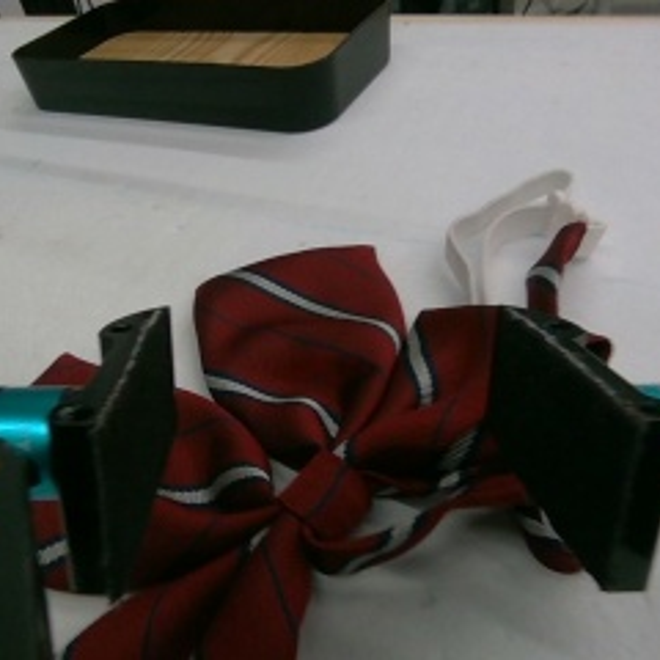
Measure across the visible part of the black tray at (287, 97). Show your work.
True size ~ 20.1 cm
Edges: (17, 66), (383, 66)
Size in pixels = 383 - 17 = 366 px
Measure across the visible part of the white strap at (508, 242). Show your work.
True size ~ 4.4 cm
Edges: (452, 271), (575, 209)
Size in pixels = sqrt((575 - 452)**2 + (271 - 209)**2) = 138 px
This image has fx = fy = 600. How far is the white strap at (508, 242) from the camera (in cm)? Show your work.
Distance from the camera = focal length * true size / size in pixels = 600 * 4.4 / 138 = 19.1 cm
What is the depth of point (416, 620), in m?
0.116
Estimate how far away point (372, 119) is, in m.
0.272
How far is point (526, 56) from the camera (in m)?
0.294
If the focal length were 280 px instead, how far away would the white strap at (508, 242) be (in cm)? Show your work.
Distance from the camera = focal length * true size / size in pixels = 280 * 4.4 / 138 = 8.9 cm
